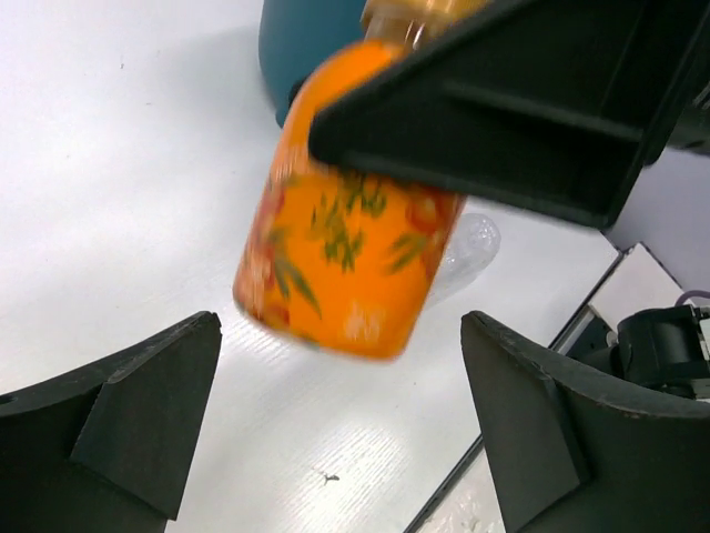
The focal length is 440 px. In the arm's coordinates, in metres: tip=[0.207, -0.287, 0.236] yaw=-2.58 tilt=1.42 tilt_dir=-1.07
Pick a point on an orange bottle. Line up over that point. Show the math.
Orange bottle: at (344, 244)
Where the gripper would land: (341, 320)
Gap right in the picture ≈ -0.010 m
Gap up in the picture ≈ 0.008 m
Picture right, in the arm's axes = (cos(yaw), sin(yaw)) = (cos(-2.58), sin(-2.58)) = (-0.846, -0.533)
Picture up, in the arm's axes = (-sin(yaw), cos(yaw)) = (0.533, -0.846)
Move = gap right × picture right + gap up × picture up = -0.010 × (-0.846, -0.533) + 0.008 × (0.533, -0.846) = (0.013, -0.001) m
Target = tip + move = (0.207, -0.287) + (0.013, -0.001) = (0.220, -0.288) m
Distance to move = √(0.013² + (-0.001)²) = 0.013 m
Lined up before the move (within 0.02 m)? 0.013 < 0.02, so yes
